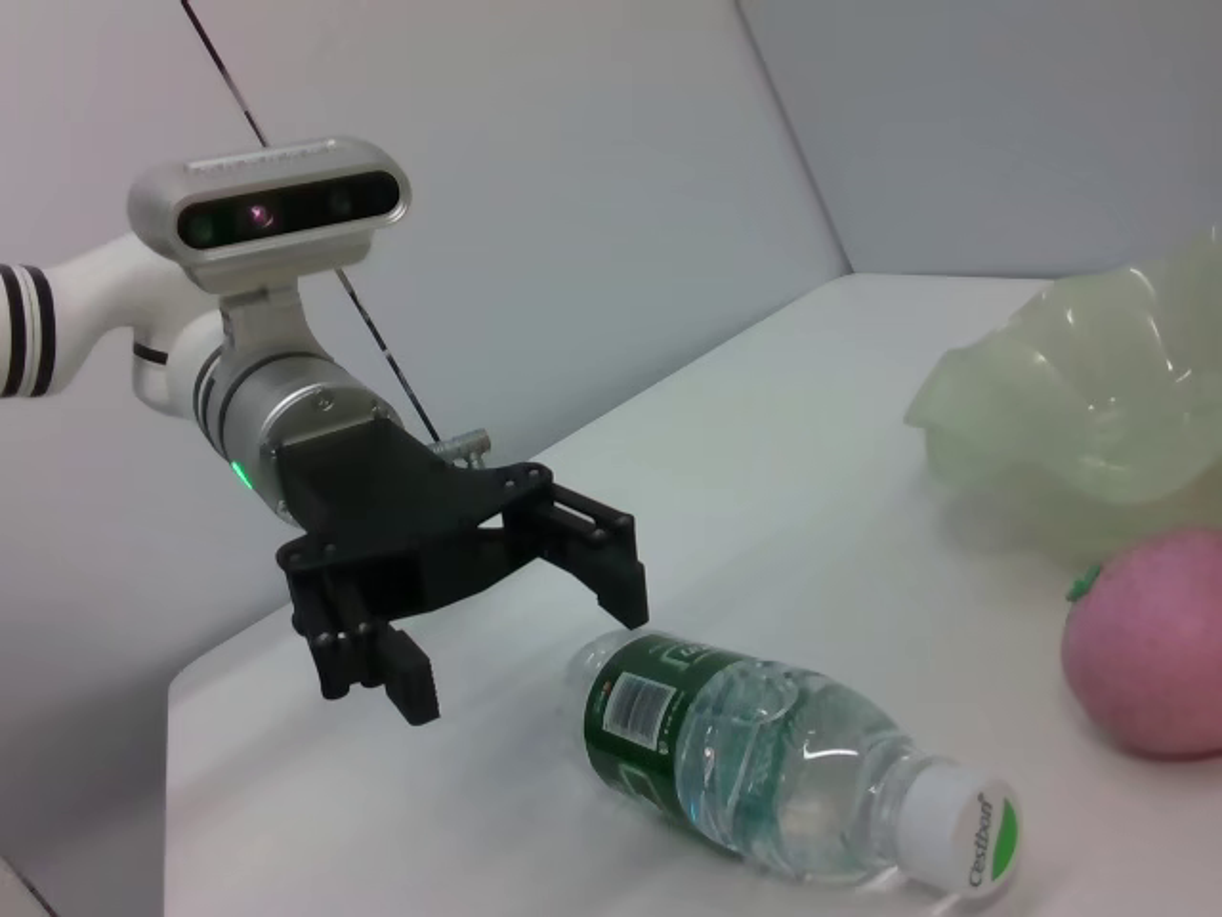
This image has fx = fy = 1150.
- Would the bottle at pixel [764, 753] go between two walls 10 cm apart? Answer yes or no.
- Yes.
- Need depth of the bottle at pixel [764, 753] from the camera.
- 0.342 m or so.
